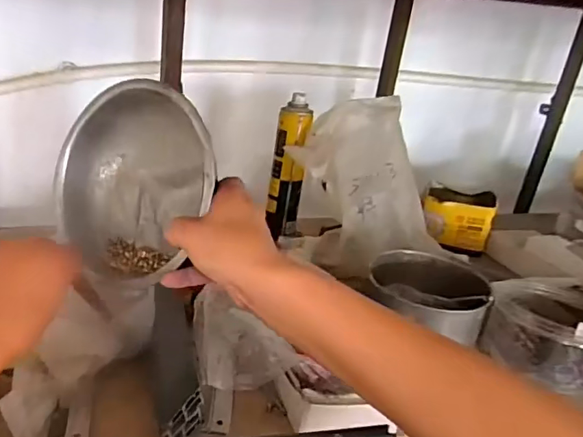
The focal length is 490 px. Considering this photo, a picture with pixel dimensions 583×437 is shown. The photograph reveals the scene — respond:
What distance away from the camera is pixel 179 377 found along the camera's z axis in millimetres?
417

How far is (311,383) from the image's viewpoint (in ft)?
1.457

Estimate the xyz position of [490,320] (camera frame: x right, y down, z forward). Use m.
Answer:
(0.222, 0.121, 0.620)

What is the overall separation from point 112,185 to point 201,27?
1.753ft

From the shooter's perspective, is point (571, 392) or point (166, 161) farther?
point (571, 392)

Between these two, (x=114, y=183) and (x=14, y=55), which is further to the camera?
(x=14, y=55)

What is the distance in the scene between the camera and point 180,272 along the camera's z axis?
39.0 cm

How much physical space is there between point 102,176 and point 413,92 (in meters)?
0.967

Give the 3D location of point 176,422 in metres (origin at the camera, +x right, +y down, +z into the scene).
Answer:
(-0.095, 0.167, 0.382)

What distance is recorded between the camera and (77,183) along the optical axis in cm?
47.3

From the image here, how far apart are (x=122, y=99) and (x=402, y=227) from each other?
461mm

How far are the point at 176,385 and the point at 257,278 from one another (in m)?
0.158

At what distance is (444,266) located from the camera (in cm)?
63.4

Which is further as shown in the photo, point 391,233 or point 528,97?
point 528,97

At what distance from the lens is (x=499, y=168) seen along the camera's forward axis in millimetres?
1305

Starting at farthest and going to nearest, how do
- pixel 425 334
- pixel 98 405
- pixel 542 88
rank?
pixel 542 88
pixel 98 405
pixel 425 334

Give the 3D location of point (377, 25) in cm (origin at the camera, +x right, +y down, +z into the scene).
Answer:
(15.6, -37.8, 104.8)

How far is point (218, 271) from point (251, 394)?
0.185 meters

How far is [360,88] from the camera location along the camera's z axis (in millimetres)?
1067

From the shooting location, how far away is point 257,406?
0.457 meters

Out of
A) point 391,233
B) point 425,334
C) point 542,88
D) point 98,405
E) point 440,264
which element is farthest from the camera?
point 542,88

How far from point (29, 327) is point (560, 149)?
165.5 cm

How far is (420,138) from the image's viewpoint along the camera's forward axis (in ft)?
4.257
